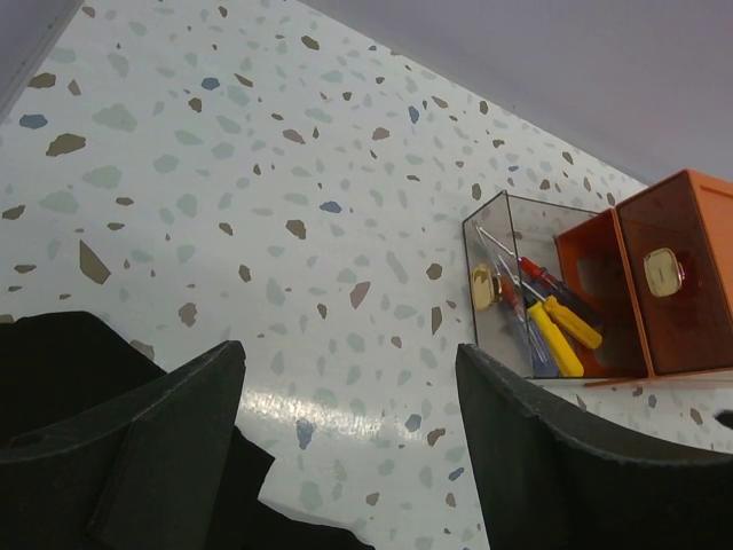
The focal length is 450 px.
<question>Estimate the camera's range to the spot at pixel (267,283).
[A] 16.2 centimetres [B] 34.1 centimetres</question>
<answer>B</answer>
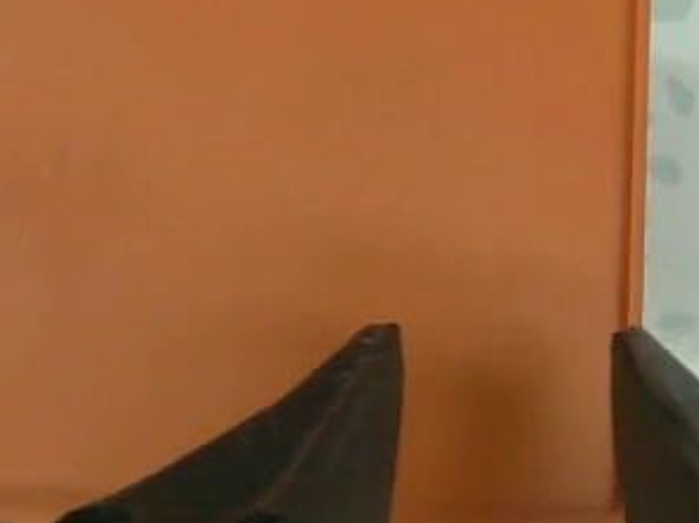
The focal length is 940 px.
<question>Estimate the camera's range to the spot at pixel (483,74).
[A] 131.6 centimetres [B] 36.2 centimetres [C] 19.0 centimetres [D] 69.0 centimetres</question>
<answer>C</answer>
